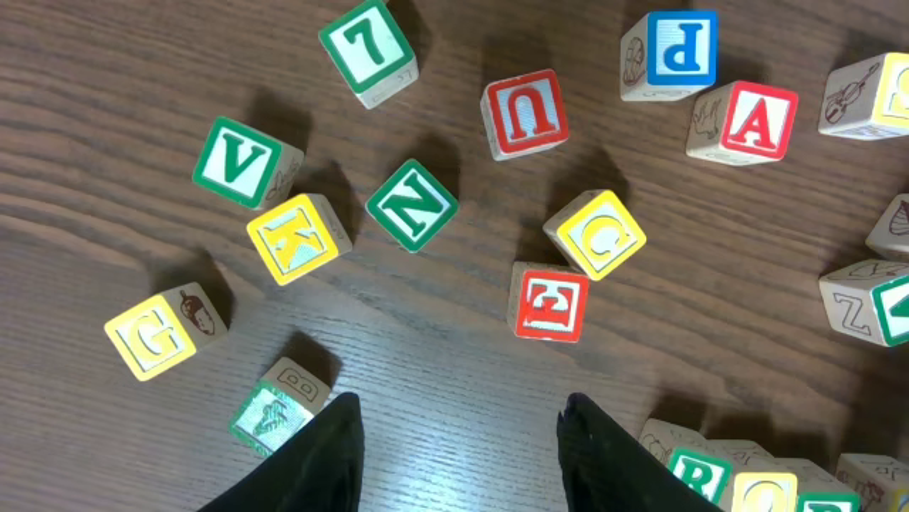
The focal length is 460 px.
Assuming the wooden block at pixel (743, 118) stays put, should the green-framed cube at pixel (412, 205) be carried down or up in the picture to reach it? Answer: up
To get to the green-framed cube at pixel (412, 205) in this view, which way must the wooden block at pixel (743, 118) slide, left or right? Answer: left
Is it more than 110 mm in a straight line from the gripper's fingertips to the red-edged block at pixel (521, 107)? Reply YES or NO. Answer: YES.
